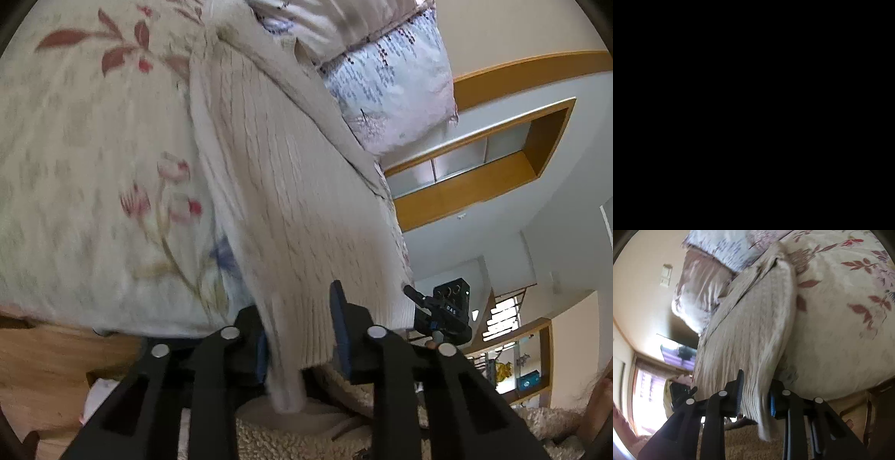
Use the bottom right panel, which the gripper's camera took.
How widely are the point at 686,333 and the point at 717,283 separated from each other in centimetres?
76.8

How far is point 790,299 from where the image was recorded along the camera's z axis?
0.128 m

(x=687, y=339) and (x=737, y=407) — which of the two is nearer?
(x=737, y=407)

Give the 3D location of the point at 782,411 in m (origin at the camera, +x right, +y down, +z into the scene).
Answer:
(0.020, 0.046, 0.063)

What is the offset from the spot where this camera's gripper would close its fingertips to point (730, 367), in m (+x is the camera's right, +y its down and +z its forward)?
(-0.047, 0.009, 0.081)

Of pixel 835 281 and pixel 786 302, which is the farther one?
pixel 786 302

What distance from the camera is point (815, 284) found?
11.1 centimetres

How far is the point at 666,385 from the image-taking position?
0.668m

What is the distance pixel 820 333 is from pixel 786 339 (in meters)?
0.039

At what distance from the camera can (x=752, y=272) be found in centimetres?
28.0

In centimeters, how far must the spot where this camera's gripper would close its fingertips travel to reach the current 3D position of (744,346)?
7.2

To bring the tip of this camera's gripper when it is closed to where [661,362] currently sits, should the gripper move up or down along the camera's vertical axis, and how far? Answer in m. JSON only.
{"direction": "down", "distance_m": 0.512}

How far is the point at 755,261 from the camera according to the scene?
1.150 feet

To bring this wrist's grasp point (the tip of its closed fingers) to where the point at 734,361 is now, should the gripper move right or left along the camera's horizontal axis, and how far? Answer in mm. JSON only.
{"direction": "left", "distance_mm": 38}

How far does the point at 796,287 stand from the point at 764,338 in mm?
91

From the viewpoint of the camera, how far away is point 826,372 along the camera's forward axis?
0.262 ft

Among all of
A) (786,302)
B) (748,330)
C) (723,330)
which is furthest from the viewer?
(723,330)

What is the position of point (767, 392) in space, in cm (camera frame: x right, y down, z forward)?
(1.3, 4.3, 9.2)

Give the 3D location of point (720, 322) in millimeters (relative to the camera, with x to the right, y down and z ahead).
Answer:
(-128, -86, 401)

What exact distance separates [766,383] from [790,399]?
0.103 feet

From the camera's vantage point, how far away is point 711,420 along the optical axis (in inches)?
2.02

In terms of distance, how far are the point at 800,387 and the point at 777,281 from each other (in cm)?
17.4

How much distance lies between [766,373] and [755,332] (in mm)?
89

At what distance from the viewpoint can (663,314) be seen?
0.736 meters

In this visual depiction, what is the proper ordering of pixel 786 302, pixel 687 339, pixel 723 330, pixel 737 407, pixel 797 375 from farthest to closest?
pixel 687 339
pixel 723 330
pixel 786 302
pixel 797 375
pixel 737 407

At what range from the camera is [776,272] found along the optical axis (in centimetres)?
17.8

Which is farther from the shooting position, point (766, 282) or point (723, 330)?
point (723, 330)
